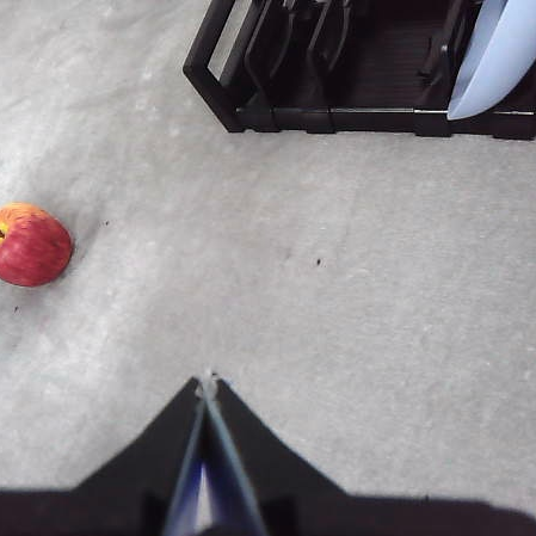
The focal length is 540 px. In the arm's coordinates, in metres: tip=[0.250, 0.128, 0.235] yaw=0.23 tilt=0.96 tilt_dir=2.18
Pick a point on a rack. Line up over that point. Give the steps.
Rack: at (358, 72)
Where the gripper would land: (389, 496)
Offset right in the image ≈ 0.025 m (measured in the arm's xy plane; from this camera angle, the point appears left of the landing spot)
Offset up in the image ≈ 0.306 m
Image right, in the arm's axes = (cos(yaw), sin(yaw)) = (cos(0.23), sin(0.23)) = (0.974, 0.228)
Image up, in the arm's axes = (-sin(yaw), cos(yaw)) = (-0.228, 0.974)
Move = offset right · image right + offset up · image up = 0.025 · (0.974, 0.228) + 0.306 · (-0.228, 0.974) = (-0.045, 0.304) m
Target = tip + move = (0.250, 0.128) + (-0.045, 0.304) = (0.205, 0.432) m
Length of the move = √((-0.045)² + 0.304²) = 0.307 m
Lined up already (within 0.02 m)? 0.307 ≥ 0.02, so no
